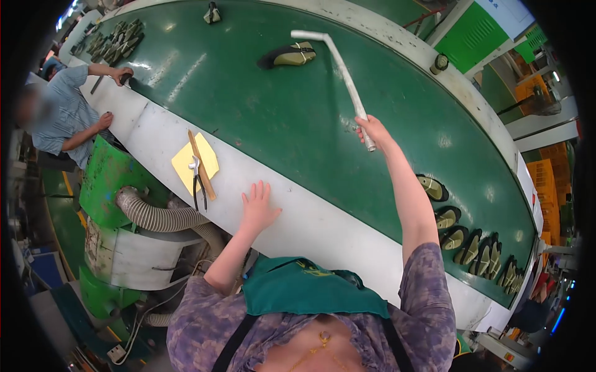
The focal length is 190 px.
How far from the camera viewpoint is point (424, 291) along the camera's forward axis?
203 millimetres

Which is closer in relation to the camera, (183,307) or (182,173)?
(183,307)

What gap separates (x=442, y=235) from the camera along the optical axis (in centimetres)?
60.1

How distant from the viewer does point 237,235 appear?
1.441 ft

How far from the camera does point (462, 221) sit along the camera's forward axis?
23.53 inches

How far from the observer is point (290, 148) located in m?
0.642

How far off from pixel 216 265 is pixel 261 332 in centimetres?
26.4

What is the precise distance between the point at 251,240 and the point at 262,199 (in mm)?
135

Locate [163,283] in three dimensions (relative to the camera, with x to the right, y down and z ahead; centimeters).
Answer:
(-87.1, 62.3, 89.9)

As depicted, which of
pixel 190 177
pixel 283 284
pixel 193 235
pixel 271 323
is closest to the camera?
pixel 271 323

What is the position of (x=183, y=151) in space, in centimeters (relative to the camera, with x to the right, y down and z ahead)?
(-40.0, -12.9, 57.6)

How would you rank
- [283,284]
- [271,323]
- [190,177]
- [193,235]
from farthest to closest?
[193,235], [190,177], [283,284], [271,323]

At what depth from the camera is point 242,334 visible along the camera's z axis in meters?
0.170

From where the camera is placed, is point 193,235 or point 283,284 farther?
point 193,235

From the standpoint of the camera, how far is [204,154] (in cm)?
57.8

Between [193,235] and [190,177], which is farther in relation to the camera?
[193,235]

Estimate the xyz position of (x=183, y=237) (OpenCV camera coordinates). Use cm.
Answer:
(-66.3, 29.0, 94.0)

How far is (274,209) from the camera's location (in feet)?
1.753

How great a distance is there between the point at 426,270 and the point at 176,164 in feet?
2.448

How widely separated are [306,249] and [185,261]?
1.036 metres

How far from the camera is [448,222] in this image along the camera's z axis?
21.05 inches

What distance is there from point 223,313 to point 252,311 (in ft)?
0.132

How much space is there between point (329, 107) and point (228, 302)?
2.195ft
